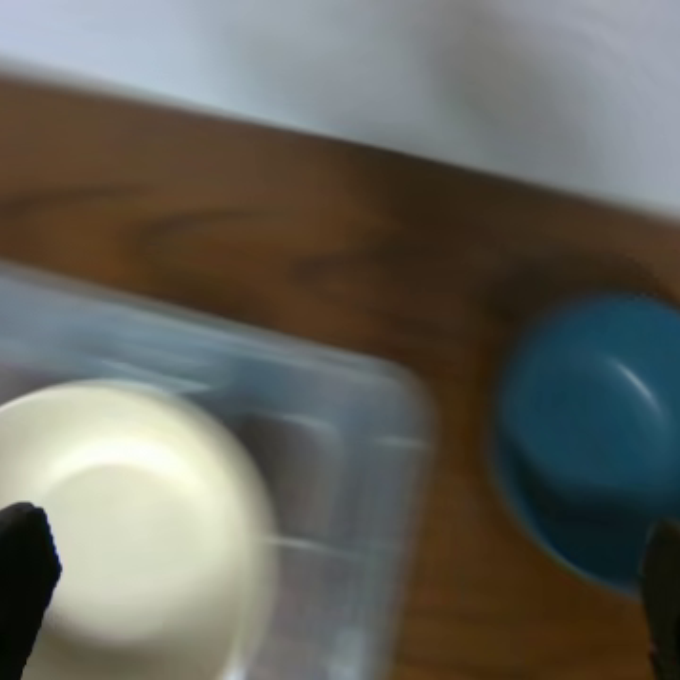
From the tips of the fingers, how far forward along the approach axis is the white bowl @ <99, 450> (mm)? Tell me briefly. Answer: Approximately 201 millimeters.
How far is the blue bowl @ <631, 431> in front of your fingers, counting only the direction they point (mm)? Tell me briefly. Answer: Something like 283 millimeters.
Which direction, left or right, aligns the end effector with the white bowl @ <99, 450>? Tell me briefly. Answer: From what I can see, left.
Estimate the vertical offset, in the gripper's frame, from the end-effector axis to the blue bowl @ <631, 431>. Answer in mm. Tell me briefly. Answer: It's 161 millimeters down in the gripper's frame.
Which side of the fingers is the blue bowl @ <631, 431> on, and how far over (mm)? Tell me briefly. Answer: Close to 199 millimeters to the right.
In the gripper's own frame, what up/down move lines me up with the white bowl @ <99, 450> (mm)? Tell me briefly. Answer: You'd move 121 millimeters down.
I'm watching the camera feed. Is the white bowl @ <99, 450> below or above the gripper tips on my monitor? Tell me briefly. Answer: The white bowl @ <99, 450> appears above the gripper tips in the photo.
